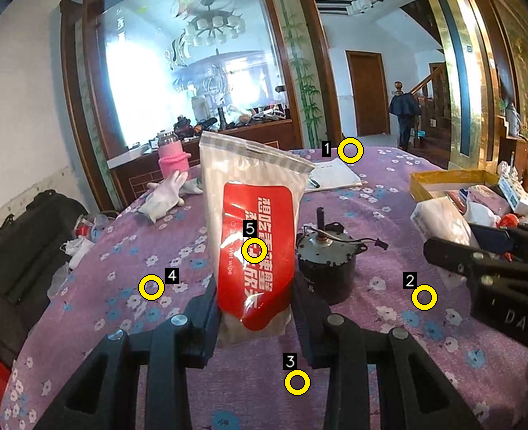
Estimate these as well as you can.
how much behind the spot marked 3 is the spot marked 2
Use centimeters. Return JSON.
{"result_cm": 3.7}

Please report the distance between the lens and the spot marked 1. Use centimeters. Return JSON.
{"result_cm": 66.1}

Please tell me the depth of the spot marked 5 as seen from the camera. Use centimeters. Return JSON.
{"result_cm": 10.8}

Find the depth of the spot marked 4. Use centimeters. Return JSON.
{"result_cm": 25.9}

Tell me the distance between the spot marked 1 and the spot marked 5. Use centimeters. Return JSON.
{"result_cm": 66.6}

